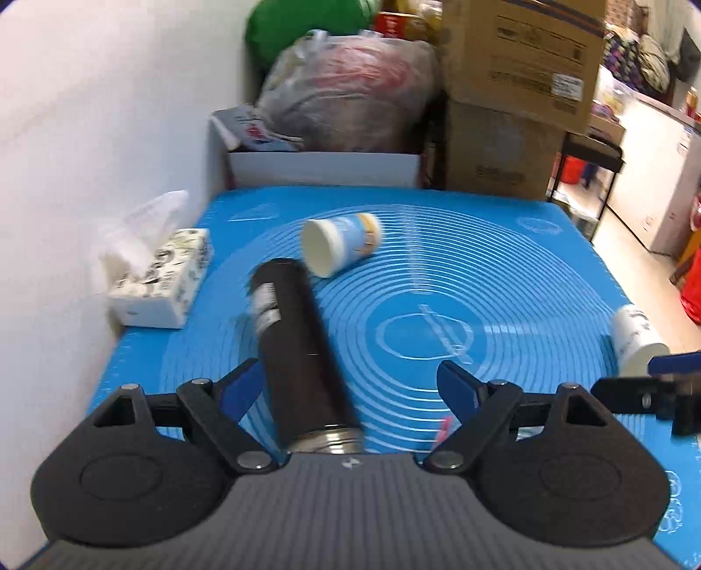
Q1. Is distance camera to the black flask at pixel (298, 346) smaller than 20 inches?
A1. yes

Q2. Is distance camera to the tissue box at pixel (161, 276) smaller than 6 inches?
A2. no

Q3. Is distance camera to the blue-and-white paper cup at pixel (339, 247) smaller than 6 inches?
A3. no

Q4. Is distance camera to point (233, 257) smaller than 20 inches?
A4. yes

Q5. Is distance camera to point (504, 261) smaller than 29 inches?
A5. yes

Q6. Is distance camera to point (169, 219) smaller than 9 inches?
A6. no

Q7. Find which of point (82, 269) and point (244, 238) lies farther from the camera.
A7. point (244, 238)

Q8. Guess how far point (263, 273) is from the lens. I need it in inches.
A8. 11.9

